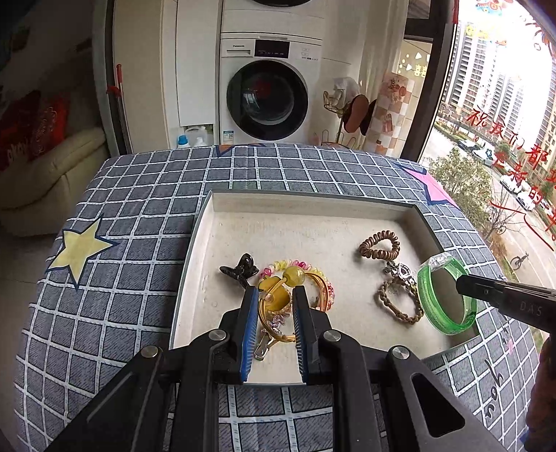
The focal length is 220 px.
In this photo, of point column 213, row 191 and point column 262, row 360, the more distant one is point column 213, row 191.
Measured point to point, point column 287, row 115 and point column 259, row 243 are 110.4cm apart.
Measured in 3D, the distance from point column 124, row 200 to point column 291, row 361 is 32.5cm.
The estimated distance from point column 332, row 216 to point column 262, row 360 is 20.2cm.
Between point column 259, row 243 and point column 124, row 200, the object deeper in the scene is point column 124, row 200.
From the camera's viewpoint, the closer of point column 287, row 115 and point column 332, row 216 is point column 332, row 216.
